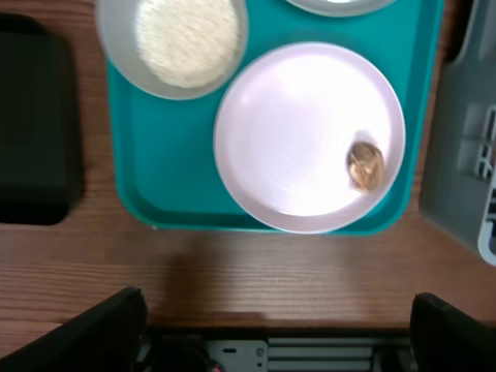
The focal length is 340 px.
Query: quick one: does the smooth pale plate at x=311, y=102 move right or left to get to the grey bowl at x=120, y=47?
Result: left
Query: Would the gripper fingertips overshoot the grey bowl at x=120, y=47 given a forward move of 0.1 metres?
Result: no
